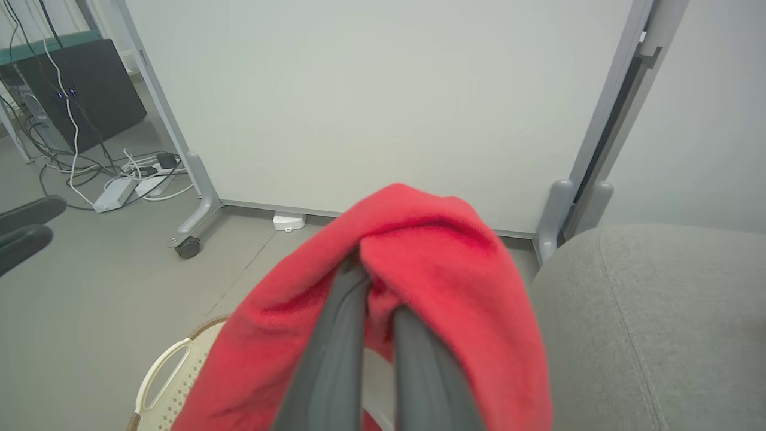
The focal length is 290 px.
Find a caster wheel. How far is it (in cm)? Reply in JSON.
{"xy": [187, 249], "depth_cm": 80.8}
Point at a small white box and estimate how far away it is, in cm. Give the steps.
Position in the image: (288, 220)
Opposite edges: (273, 220), (305, 224)
Apparent size = sqrt((305 - 273)^2 + (224 - 220)^2) = 32 px
Real size ≈ 9.8 cm
Distance = focal length * real size / apparent size = 290 * 9.8 / 32 = 88.8 cm
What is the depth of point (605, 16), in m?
0.44
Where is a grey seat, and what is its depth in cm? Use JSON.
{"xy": [647, 292], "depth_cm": 27.7}
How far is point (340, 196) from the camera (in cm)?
79.6
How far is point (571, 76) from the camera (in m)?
0.50
